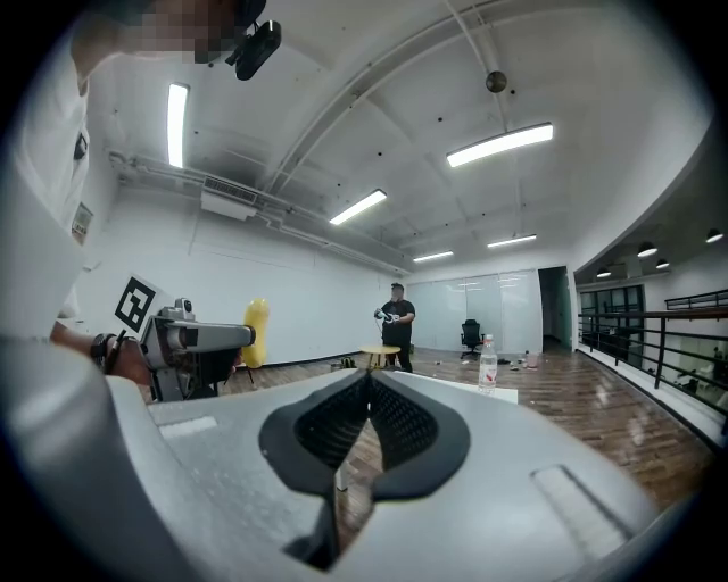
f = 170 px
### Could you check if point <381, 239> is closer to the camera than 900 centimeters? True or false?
true

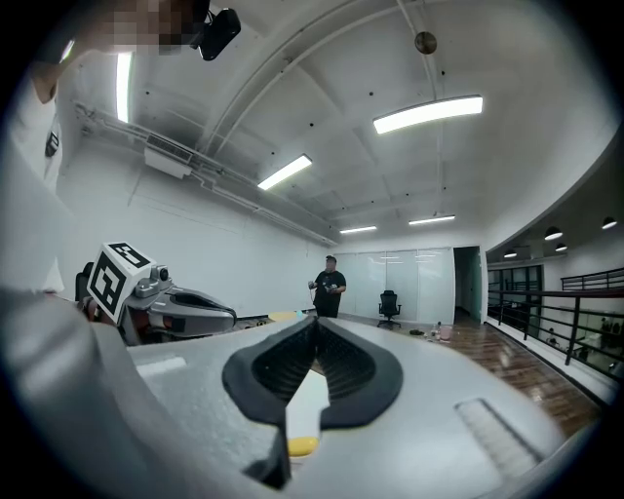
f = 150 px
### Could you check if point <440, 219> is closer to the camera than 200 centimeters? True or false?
false

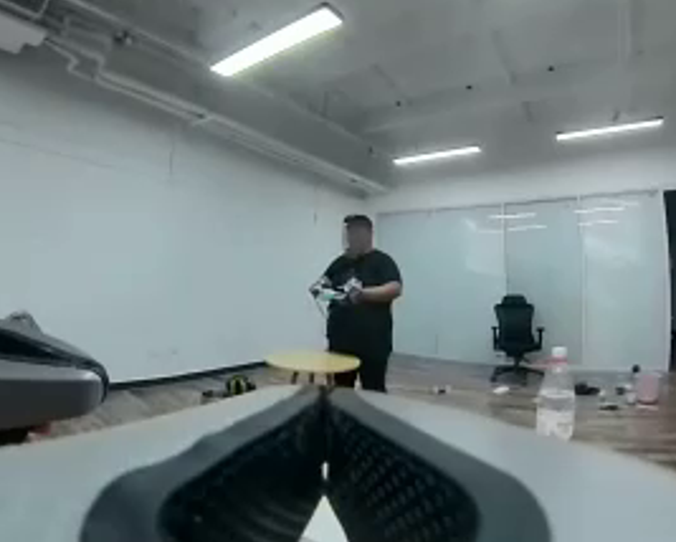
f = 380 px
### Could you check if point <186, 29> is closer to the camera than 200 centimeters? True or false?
false

